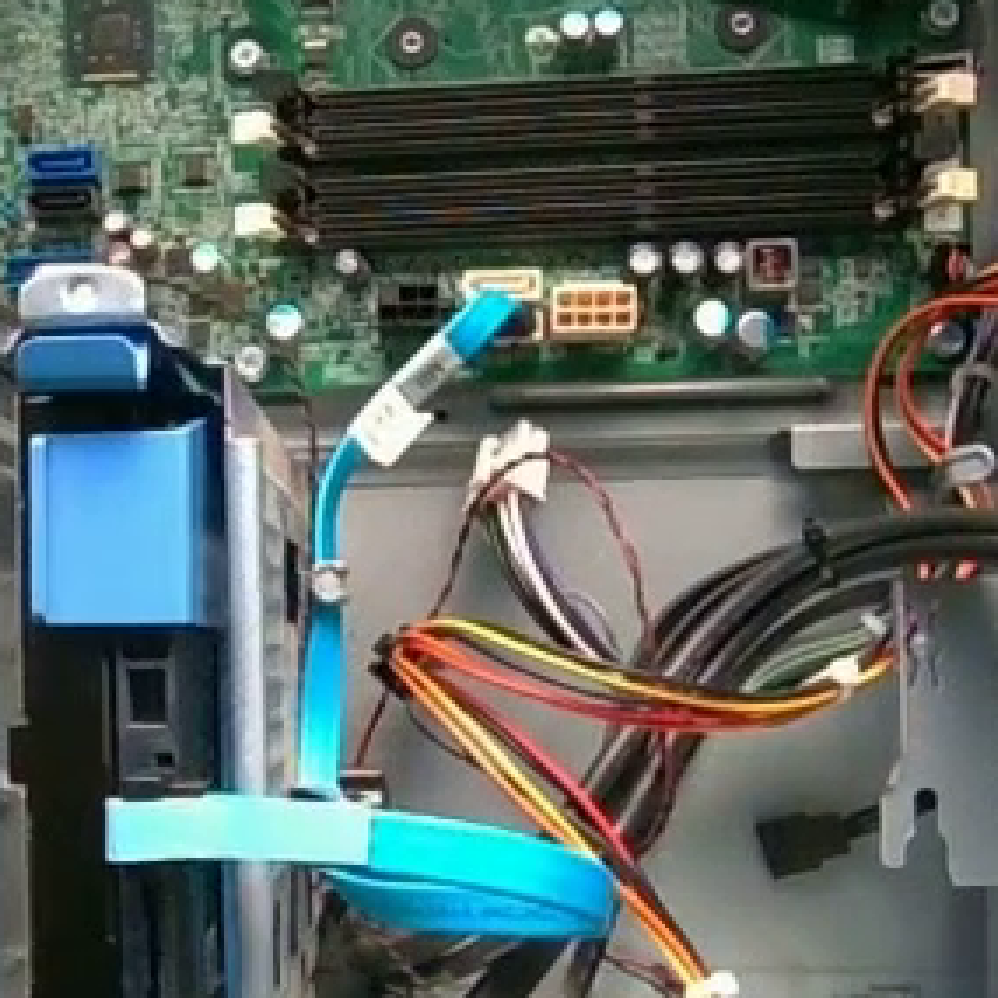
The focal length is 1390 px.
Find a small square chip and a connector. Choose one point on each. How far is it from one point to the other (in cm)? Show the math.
Small square chip: at (106, 19), depth ≈ 32.9 cm
Connector: at (583, 306), depth ≈ 31.3 cm
Offset in the image plane ≈ 13.2 cm
Depth offset = 32.9 - 31.3 = 1.6 cm
Total distance = √(offset in the image plane² + depth offset²) = √(13.2² + 1.6²) = 13.3 cm
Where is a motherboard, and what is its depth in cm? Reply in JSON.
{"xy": [334, 68], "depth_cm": 32.4}
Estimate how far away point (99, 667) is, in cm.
19.1
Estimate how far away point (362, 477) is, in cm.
33.7
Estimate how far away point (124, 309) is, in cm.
18.5
